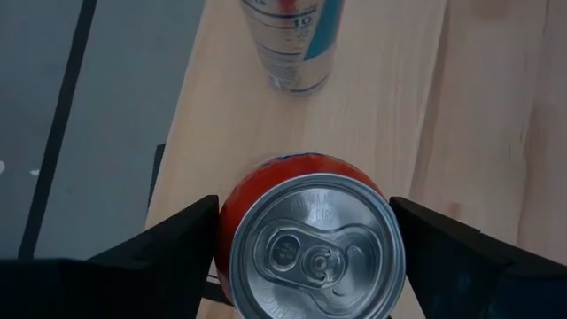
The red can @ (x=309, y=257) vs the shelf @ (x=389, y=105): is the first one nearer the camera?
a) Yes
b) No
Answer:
a
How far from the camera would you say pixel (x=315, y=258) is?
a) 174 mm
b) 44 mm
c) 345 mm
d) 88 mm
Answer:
d
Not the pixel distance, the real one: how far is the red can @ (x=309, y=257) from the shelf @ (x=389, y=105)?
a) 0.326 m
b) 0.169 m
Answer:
b
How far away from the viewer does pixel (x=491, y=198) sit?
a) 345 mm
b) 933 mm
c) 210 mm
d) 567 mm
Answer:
a
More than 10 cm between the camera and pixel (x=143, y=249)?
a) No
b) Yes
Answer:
a
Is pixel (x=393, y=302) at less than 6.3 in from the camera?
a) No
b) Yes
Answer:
b
